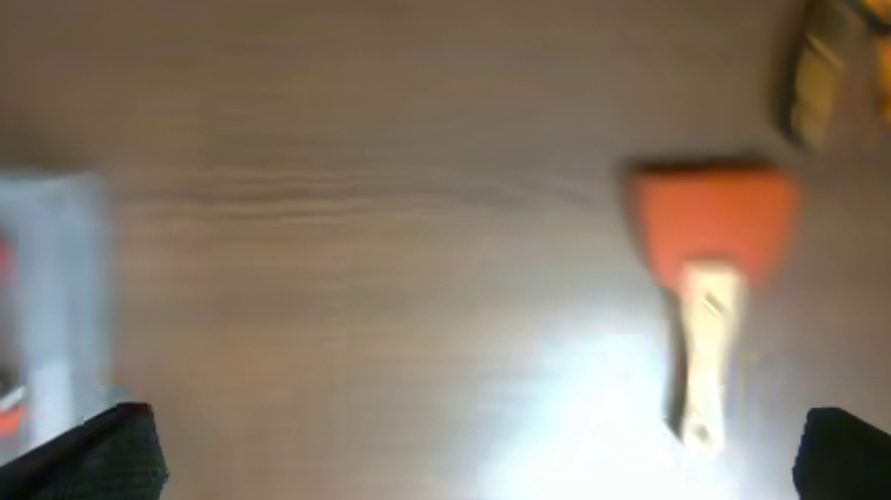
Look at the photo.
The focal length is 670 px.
A hand reaching in from which edge of the photo is less likely to knock the orange scraper at [711, 210], right or left? -> left
If you guide a person sharing the camera's view toward the orange scraper at [711, 210] by clock directions, with 12 straight ahead, is it closer to 9 o'clock or 3 o'clock? -> 3 o'clock
